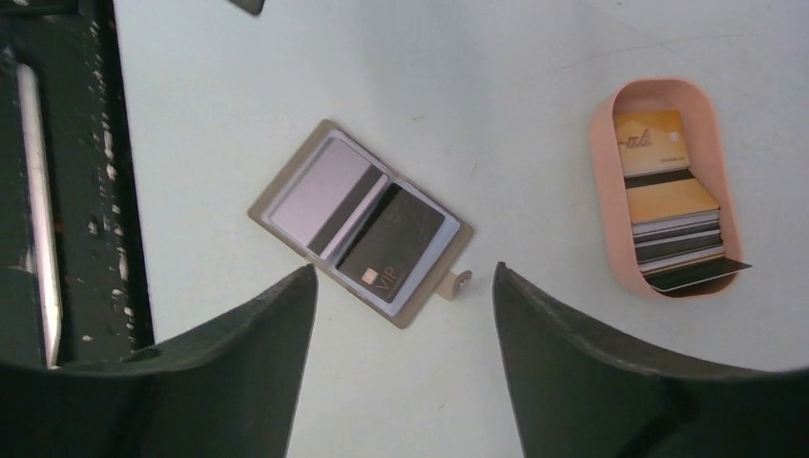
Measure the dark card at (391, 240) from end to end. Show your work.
Real size ≈ 8.3 cm
Edges: (362, 286), (418, 199)
Size in the image = √((418 − 362)² + (286 − 199)²) = 103 px
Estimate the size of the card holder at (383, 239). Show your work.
Real size ≈ 17.4 cm
Edges: (285, 165), (455, 294)
Size in the image = √((455 − 285)² + (294 − 165)²) = 213 px
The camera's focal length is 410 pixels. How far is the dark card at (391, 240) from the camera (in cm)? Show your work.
Depth = focal length × real size / size in the image = 410 × 8.3 / 103 = 33.0 cm
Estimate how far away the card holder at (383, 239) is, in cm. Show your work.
Depth = focal length × real size / size in the image = 410 × 17.4 / 213 = 33.5 cm
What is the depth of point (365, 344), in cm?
33.3
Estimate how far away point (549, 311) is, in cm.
10.1
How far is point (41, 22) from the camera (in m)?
0.33
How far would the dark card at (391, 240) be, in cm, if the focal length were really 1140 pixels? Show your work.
Depth = focal length × real size / size in the image = 1140 × 8.3 / 103 = 91.9 cm
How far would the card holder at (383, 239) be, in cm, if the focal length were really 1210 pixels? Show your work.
Depth = focal length × real size / size in the image = 1210 × 17.4 / 213 = 98.8 cm
